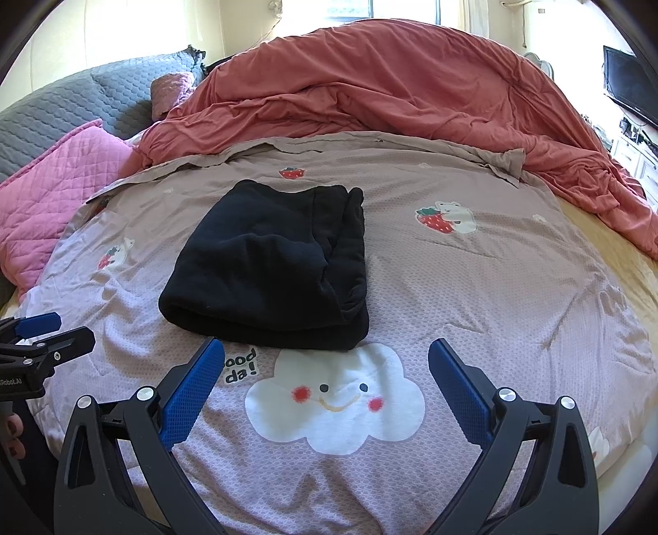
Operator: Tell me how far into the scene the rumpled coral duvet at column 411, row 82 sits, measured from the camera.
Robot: Roughly 530 mm
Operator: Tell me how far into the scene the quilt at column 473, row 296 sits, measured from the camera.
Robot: Roughly 242 mm
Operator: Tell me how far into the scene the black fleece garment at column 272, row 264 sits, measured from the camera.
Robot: Roughly 221 mm
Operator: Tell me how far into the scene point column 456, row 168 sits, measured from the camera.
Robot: Roughly 483 mm
